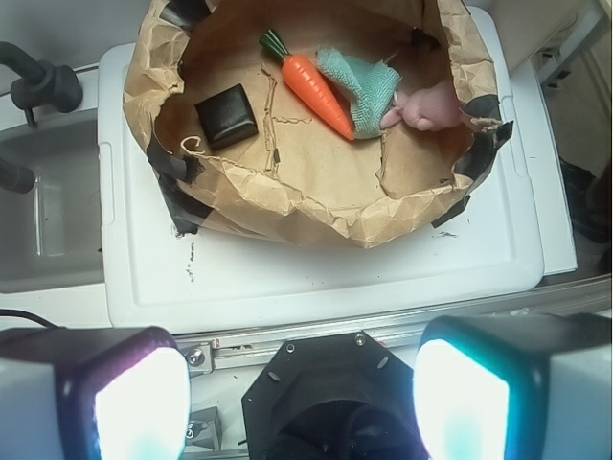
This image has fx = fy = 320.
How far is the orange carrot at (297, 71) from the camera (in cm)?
29.9
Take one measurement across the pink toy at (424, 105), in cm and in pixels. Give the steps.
True size ≈ 3.6 cm
Opposite edges: (422, 89), (428, 129)
Apparent size = √((428 − 422)² + (129 − 89)²) = 40 px
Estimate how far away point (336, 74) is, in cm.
26.5
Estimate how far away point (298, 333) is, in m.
0.288
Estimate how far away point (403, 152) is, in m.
0.300
